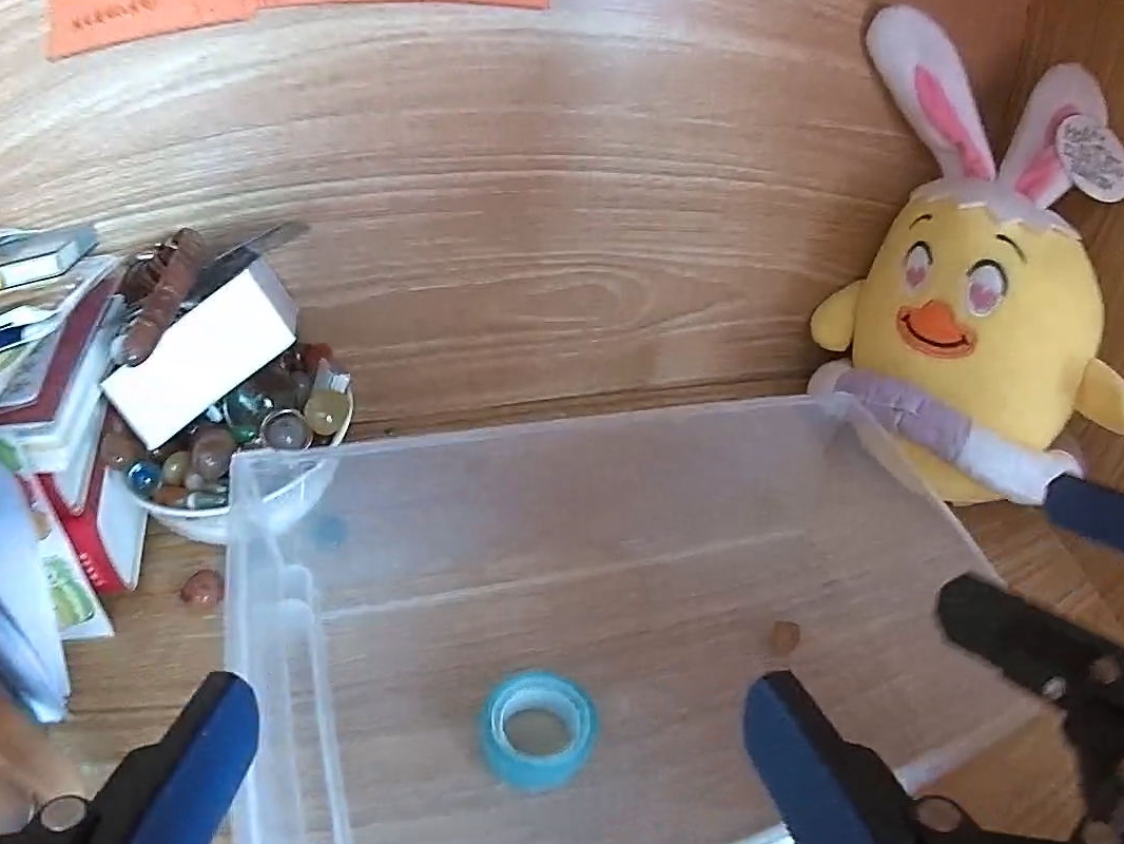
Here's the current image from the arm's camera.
sensor-to-white box near column 235, row 331 distance (inches): 8.4
the blue tape roll grasp width (inches): 1.5
the blue tape roll distance from lens (inches): 8.4
